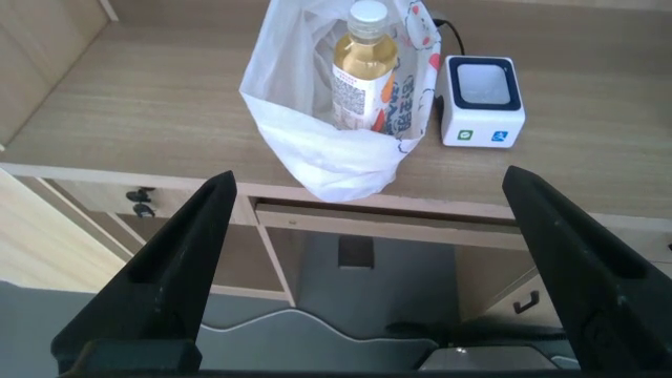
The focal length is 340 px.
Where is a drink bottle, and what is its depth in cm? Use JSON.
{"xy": [361, 63], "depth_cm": 34.8}
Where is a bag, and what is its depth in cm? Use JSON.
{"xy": [327, 147], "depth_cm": 36.9}
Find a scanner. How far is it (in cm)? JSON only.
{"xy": [482, 100], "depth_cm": 43.9}
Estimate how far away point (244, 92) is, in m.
0.381
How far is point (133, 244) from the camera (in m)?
0.746
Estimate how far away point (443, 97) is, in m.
0.467
